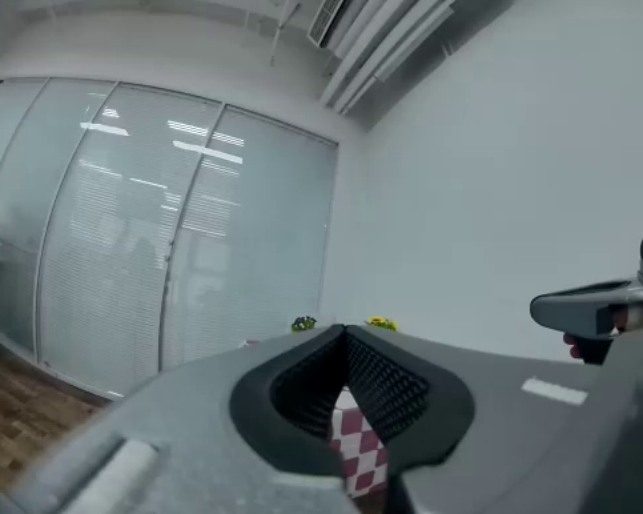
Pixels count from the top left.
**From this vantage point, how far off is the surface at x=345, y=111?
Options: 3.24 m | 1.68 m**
1.68 m

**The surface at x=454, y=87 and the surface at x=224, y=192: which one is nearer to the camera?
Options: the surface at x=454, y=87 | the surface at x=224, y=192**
the surface at x=454, y=87

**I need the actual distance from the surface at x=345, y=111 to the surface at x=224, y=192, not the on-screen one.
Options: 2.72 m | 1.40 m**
1.40 m

